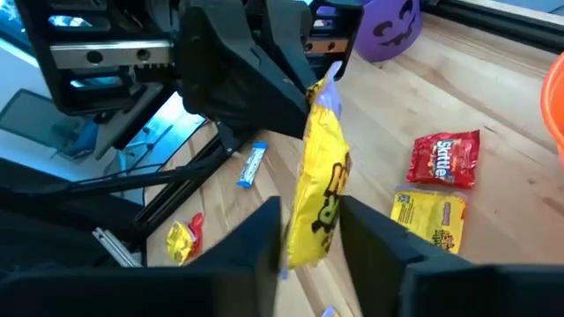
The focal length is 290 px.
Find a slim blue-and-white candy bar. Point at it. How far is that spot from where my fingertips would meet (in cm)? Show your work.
Where the fingertips would meet: at (315, 207), depth ≈ 10.9 cm
Slim blue-and-white candy bar: at (259, 145), depth ≈ 54.8 cm
Forward = object depth - fingertip depth = 54.8 - 10.9 = 43.9 cm
Right of the fingertips ≈ -6.4 cm
Down from the fingertips ≈ -4.3 cm
Straight-line distance = √(forward² + right² + down²) = √(43.9² + (-6.4)² + (-4.3)²) = 44.6 cm
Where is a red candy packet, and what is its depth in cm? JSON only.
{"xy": [445, 151], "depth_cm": 33.4}
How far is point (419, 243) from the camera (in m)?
0.069
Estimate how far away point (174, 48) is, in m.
0.136
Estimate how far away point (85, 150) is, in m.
2.870
